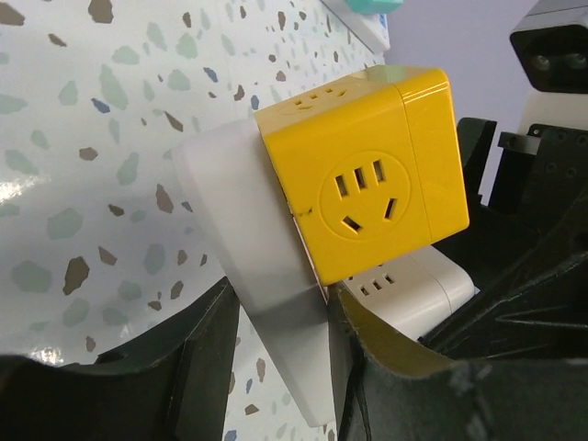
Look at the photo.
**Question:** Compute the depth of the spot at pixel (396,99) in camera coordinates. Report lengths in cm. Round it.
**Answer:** Approx. 10 centimetres.

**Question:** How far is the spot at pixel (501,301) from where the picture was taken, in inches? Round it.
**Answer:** Approx. 6 inches.

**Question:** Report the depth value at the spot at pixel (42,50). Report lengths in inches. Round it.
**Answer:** Approx. 7 inches.

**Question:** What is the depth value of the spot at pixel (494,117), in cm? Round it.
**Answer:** Approx. 68 centimetres.

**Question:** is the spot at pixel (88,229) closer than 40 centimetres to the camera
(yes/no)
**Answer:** Yes.

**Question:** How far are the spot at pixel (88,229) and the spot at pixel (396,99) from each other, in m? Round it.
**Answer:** Approx. 0.18 metres.

